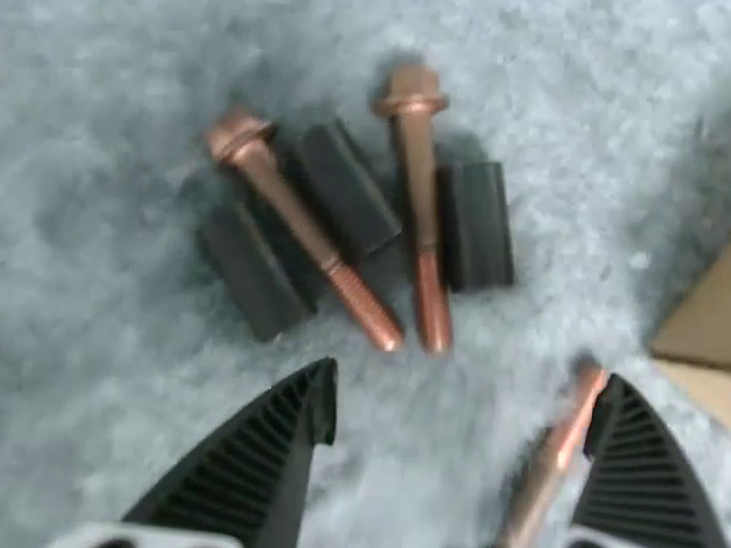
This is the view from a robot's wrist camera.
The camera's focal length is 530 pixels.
**Question:** Can you tell how far the spot at pixel (91, 195) is from the camera (cm)? Answer in JSON.
**Answer:** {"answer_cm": 14.2}

**Question:** How far off is the spot at pixel (419, 113) from whoever took this picture (cm)? Answer in JSON.
**Answer:** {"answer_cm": 13.8}

**Question:** How far away does the spot at pixel (468, 101) sit from the point where this was shot (cm)? Answer in JSON.
**Answer:** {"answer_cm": 15.1}

**Question:** How far does the spot at pixel (416, 519) sit from the spot at pixel (419, 113) (cm)? Answer in JSON.
**Answer:** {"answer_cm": 10.8}

**Question:** Estimate the real-world distance between the spot at pixel (565, 212) and the spot at pixel (597, 375). [cm] Answer in JSON.
**Answer:** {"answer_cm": 4.6}

